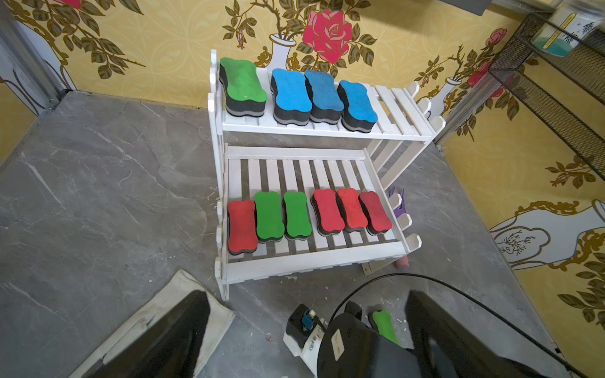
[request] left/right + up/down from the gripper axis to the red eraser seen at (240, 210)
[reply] 9cm to the left / 8cm down
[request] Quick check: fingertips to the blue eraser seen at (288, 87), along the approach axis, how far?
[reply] 19cm
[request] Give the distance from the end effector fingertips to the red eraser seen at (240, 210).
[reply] 22cm
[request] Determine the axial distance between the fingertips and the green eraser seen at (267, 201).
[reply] 21cm
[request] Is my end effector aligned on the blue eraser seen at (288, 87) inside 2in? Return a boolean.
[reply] false
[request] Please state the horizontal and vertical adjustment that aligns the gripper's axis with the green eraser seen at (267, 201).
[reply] 5cm to the left / 8cm down
